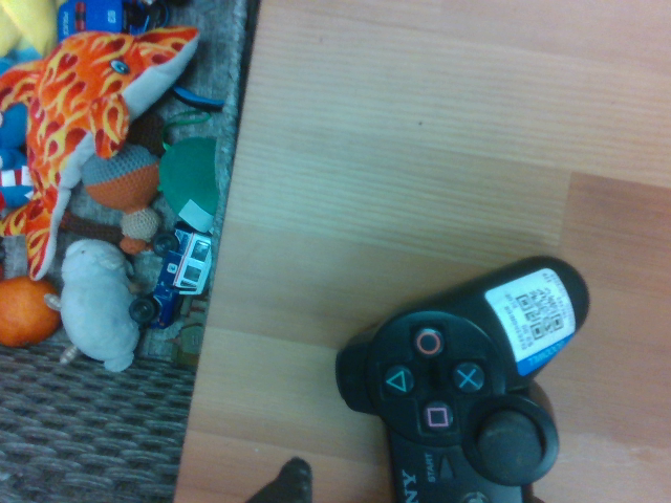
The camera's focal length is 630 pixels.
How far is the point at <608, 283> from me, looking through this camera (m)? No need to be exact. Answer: 0.26 m
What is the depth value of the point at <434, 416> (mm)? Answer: 215 mm
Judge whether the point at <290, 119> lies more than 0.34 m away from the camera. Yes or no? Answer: No
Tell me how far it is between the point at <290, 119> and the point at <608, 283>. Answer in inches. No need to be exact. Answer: 6 in
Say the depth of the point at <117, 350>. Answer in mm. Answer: 677 mm
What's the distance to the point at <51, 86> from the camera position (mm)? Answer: 637 mm
